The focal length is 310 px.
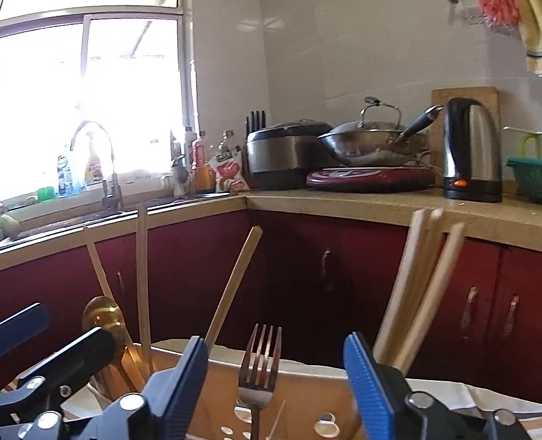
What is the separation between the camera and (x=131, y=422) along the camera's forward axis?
6.0 cm

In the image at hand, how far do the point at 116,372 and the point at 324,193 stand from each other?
69.3 centimetres

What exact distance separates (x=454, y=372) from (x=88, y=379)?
57.5 centimetres

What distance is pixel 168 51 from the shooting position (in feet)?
4.579

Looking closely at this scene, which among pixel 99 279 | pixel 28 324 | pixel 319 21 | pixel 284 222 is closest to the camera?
pixel 28 324

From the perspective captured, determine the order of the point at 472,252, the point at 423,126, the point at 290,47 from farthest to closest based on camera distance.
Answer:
the point at 290,47 > the point at 423,126 > the point at 472,252

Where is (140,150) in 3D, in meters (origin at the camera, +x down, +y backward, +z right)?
(-0.348, -1.335, -0.614)

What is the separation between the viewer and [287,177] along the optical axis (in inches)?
38.85

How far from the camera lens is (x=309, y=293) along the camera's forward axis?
2.512ft

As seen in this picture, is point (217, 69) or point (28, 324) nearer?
point (28, 324)

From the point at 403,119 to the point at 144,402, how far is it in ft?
3.910

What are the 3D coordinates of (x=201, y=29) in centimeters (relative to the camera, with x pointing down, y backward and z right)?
(-104.0, -137.1, -36.6)

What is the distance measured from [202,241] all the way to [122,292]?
0.266 metres

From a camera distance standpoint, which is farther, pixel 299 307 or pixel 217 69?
pixel 217 69

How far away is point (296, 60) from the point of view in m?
1.428

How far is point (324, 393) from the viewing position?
0.156 meters

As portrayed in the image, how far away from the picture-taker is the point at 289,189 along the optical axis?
38.82 inches

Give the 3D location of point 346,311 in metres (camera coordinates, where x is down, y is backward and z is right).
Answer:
(0.206, -0.660, 0.175)

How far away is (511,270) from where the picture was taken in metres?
0.357

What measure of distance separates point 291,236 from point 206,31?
1290mm

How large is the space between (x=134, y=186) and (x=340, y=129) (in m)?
0.905

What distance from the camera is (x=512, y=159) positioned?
0.551 m

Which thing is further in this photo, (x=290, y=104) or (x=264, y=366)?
(x=290, y=104)
